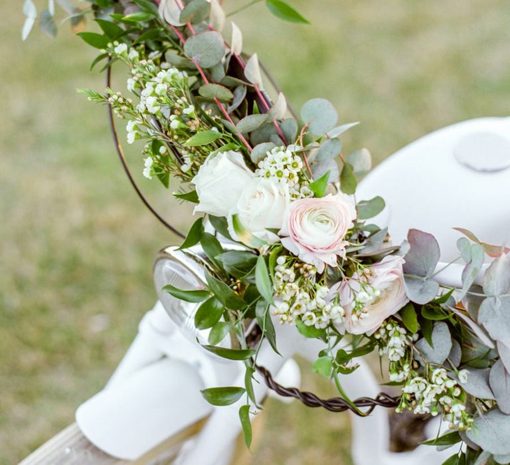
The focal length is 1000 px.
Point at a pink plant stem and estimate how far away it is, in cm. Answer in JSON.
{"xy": [256, 91], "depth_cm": 76.1}
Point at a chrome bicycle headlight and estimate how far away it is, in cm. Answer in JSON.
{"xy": [187, 280], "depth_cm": 78.5}
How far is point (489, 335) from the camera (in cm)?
67.4
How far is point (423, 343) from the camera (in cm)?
71.3
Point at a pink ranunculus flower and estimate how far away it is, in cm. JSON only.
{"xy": [372, 295], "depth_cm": 68.3}
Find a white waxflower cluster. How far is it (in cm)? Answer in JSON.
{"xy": [437, 398], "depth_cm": 71.4}
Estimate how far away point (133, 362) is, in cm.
95.6
